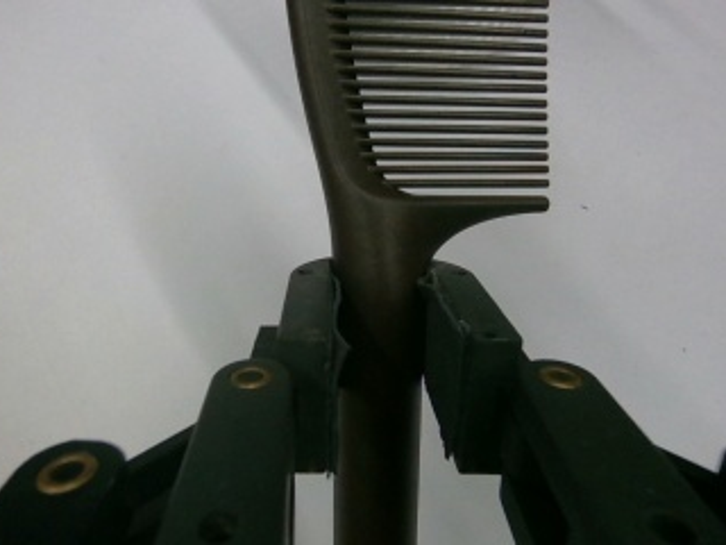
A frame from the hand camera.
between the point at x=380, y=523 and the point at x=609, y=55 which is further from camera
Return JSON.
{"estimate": "point at x=609, y=55"}
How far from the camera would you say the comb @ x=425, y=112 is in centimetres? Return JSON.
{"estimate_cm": 8.4}
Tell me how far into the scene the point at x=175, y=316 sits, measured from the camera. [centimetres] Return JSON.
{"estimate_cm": 18.6}
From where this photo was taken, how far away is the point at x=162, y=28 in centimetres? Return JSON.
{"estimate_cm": 23.5}
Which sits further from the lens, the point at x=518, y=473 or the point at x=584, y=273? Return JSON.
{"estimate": "point at x=584, y=273"}
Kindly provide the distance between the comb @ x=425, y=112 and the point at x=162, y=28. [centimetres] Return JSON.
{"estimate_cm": 20.7}
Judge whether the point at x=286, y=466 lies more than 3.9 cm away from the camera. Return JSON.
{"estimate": true}
